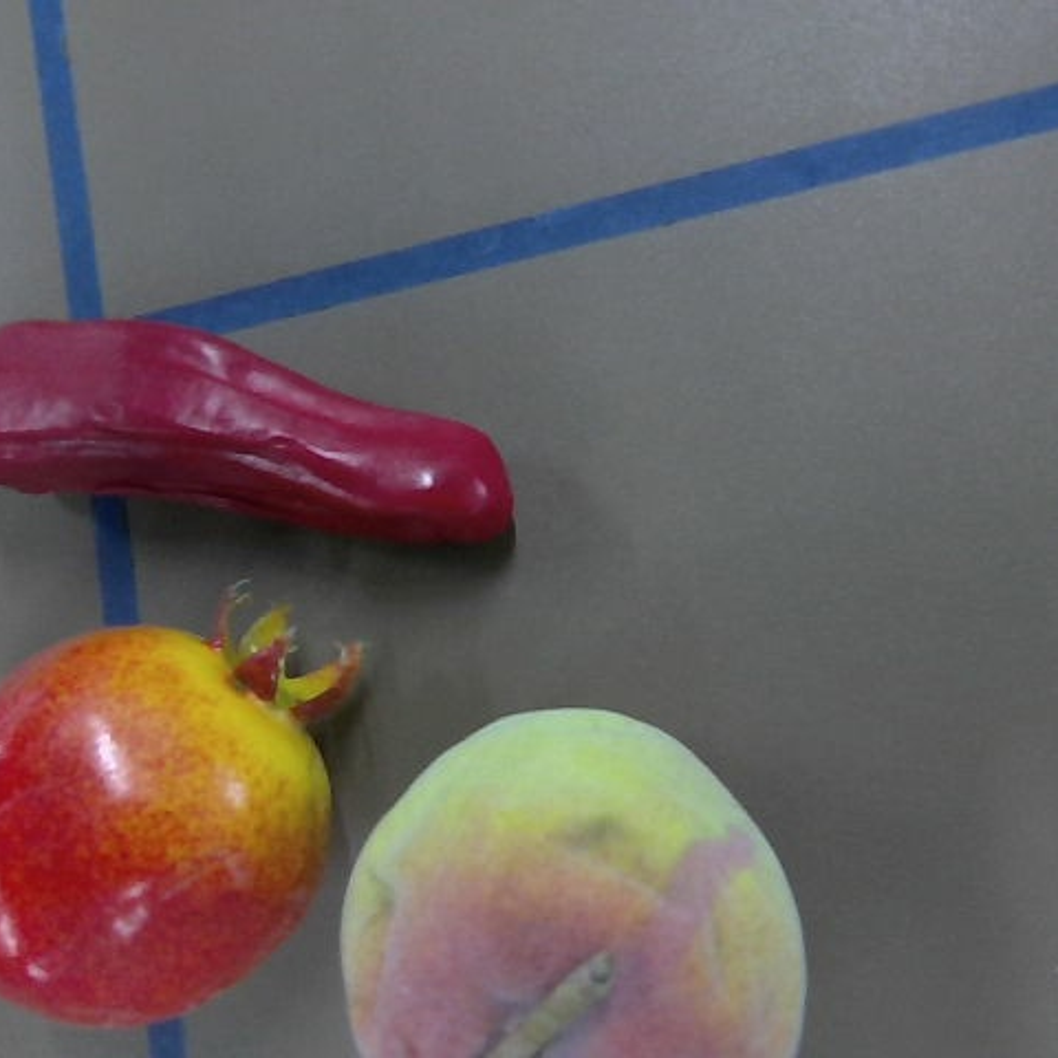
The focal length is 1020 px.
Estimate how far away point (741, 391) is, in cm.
23.0
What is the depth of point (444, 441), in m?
0.222
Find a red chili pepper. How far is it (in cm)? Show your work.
Location: (95, 406)
Edge pixels: (185, 499), (196, 330)
Size in the image = √((196 − 185)² + (499 − 330)²) = 169 px
Real size ≈ 3.9 cm
Depth = focal length × real size / size in the image = 1020 × 3.9 / 169 = 23.5 cm
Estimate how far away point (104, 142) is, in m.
0.270
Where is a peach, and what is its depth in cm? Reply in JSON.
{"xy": [565, 893], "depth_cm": 16.0}
